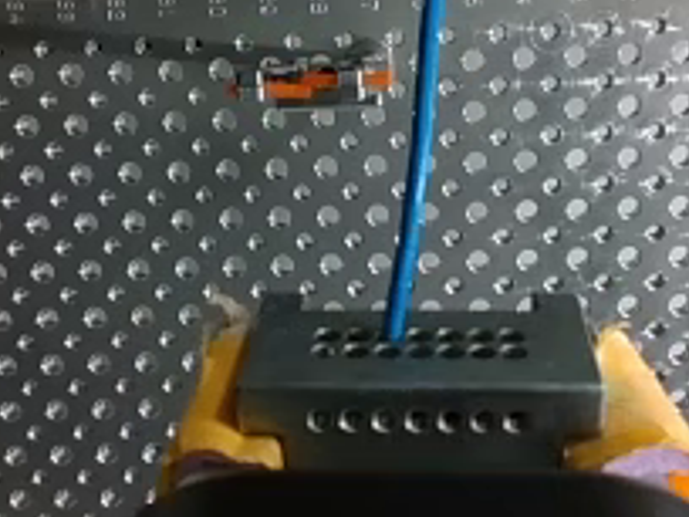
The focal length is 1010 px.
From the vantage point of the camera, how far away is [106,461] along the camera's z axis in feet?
1.459

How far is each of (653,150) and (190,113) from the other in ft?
0.602

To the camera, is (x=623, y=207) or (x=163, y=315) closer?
(x=623, y=207)

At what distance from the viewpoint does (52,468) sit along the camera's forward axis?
44.8 centimetres

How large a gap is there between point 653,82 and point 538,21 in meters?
0.050

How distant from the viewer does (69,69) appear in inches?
16.14

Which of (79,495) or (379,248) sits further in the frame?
(79,495)

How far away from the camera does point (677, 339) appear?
1.329ft

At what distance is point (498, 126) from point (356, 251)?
0.250 ft

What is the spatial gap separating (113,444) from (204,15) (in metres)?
0.185

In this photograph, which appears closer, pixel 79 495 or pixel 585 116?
pixel 585 116

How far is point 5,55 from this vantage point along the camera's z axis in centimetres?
41.2

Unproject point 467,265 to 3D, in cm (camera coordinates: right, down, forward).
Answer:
(5.0, 0.3, 40.8)

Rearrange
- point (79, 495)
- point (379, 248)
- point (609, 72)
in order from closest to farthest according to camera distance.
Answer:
point (609, 72)
point (379, 248)
point (79, 495)

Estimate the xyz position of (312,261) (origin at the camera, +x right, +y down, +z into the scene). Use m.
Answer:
(-0.013, 0.001, 0.415)

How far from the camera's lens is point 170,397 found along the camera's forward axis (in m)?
0.435

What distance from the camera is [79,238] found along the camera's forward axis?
0.424m

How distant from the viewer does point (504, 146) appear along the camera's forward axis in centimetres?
39.7

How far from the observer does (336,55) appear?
1.299ft

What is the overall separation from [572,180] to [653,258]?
0.148 feet

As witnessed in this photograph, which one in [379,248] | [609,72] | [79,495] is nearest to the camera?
[609,72]

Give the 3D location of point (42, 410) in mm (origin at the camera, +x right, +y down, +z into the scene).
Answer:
(-128, 64, 443)

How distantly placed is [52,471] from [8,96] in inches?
6.30
